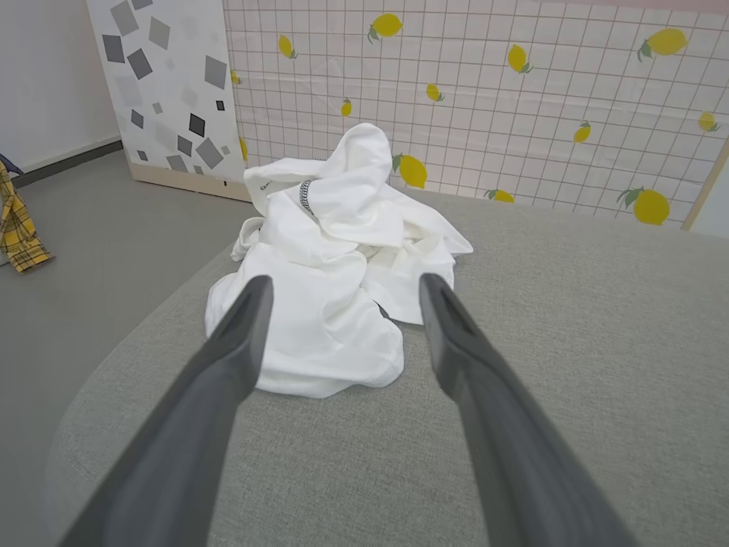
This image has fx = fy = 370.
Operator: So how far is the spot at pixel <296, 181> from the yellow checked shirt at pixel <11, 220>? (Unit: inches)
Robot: Estimated: 42.0 in.
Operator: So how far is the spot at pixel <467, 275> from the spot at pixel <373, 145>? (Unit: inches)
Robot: Estimated: 6.2 in.
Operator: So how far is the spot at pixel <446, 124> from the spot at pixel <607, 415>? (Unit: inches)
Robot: Estimated: 33.8 in.
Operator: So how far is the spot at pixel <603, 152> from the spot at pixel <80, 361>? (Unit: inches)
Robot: Estimated: 50.0 in.
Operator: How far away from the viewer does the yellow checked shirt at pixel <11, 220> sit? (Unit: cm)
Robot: It's roughly 91.0 cm from the lens.
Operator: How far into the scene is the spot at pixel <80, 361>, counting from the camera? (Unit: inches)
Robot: I'd estimate 28.8 in.
